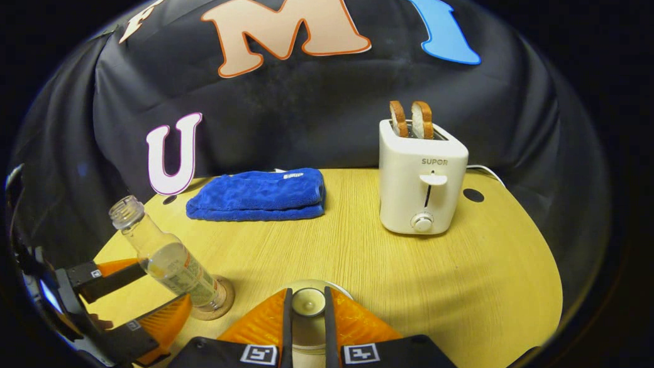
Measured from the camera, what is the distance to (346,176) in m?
0.54

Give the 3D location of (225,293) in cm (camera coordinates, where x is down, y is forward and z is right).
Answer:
(17.4, 22.0, -14.3)

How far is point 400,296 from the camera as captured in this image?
0.21m

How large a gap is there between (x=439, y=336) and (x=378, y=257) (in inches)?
6.60

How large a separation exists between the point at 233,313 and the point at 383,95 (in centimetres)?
57.7

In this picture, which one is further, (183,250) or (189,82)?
(189,82)

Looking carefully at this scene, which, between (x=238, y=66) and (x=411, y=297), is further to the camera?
(x=238, y=66)

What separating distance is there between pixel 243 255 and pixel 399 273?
256 millimetres

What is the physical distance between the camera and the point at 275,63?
41.2 centimetres

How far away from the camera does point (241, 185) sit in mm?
487

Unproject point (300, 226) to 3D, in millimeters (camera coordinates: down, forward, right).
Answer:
(90, 370, -50)

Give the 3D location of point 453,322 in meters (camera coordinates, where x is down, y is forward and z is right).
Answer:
(0.184, 0.154, 0.167)

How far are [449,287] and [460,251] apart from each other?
0.08m

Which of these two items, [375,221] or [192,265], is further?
[375,221]

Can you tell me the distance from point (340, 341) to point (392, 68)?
1.782ft

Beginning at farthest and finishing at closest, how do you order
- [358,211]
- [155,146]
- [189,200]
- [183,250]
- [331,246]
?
[155,146] → [189,200] → [358,211] → [331,246] → [183,250]

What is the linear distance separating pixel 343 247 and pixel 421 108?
300mm

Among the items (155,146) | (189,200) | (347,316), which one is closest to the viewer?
(347,316)

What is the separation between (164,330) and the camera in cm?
6.7

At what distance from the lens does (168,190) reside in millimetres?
544

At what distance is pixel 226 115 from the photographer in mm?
505

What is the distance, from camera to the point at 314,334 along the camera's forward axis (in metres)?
0.10

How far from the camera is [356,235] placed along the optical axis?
0.33 metres
